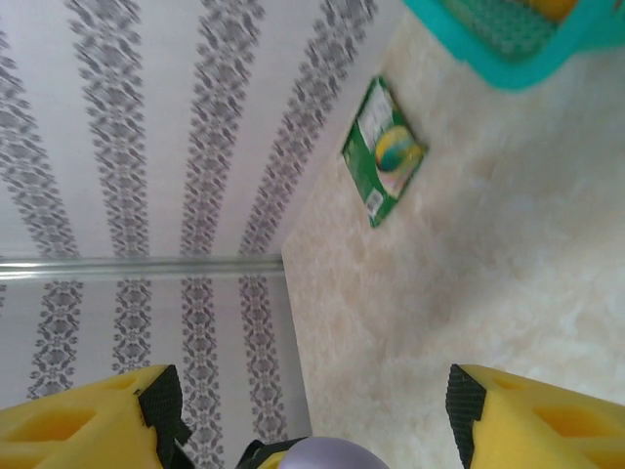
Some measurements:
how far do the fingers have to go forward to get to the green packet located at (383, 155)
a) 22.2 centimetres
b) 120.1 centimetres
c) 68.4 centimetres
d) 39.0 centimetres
d

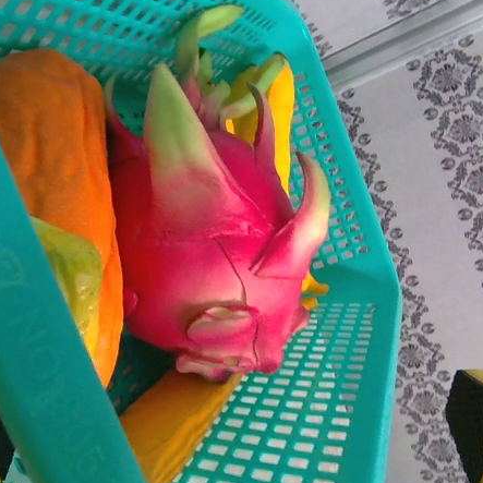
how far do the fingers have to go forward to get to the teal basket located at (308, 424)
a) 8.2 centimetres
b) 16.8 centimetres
a

